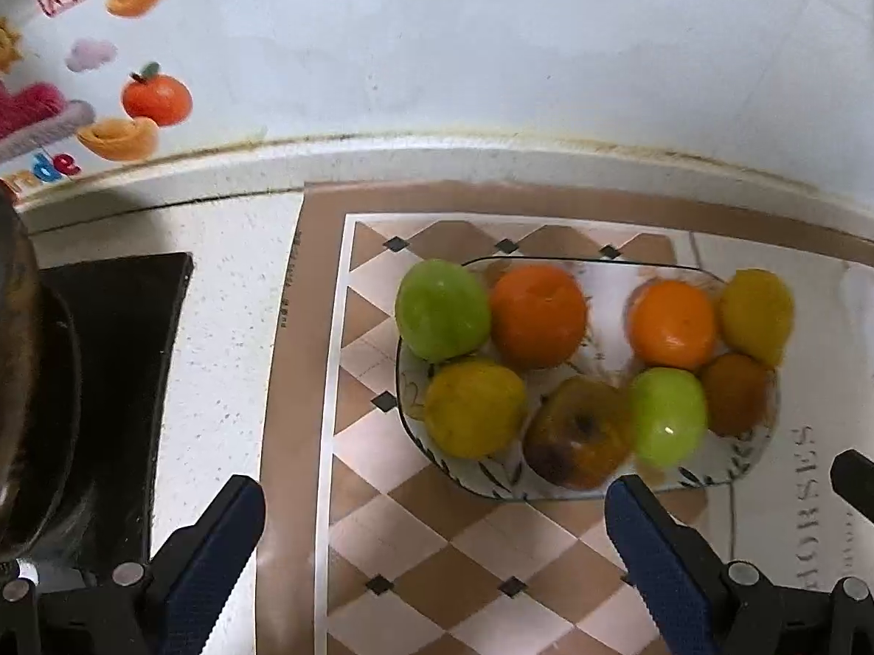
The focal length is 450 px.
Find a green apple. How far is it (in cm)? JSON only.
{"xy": [443, 310], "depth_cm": 24.0}
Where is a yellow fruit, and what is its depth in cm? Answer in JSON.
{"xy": [476, 403], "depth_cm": 23.2}
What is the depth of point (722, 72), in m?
0.221
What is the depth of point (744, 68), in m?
0.211
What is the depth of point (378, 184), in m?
0.349
